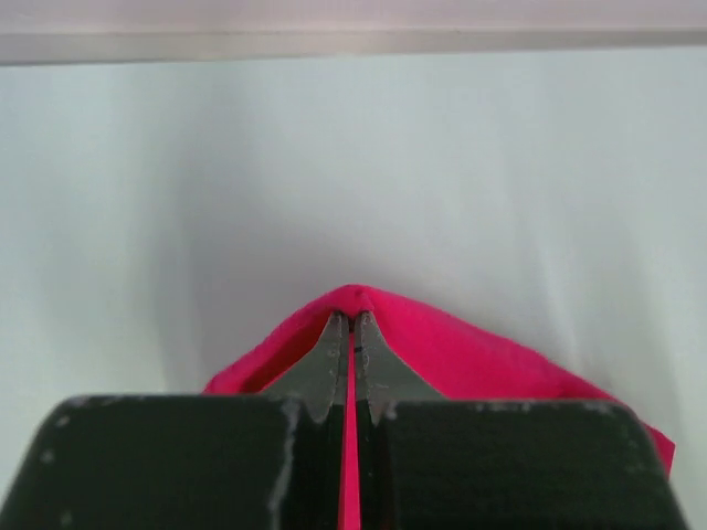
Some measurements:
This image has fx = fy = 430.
Could you check which is nearer to the camera, the surface at (197, 133) or the surface at (600, 346)? Reply in plain English.
Answer: The surface at (197, 133) is closest.
Could you estimate how far the surface at (369, 57) is from the camera (m)? Reply in plain English.
Answer: Roughly 0.365 m.
Determine whether the surface at (238, 258) is positioned at a distance of less than 0.1 m from the camera. Answer yes or no.
Answer: no
How far does the camera sit from the surface at (116, 147) (m)? Reply in plain English.
Answer: Its depth is about 0.307 m.
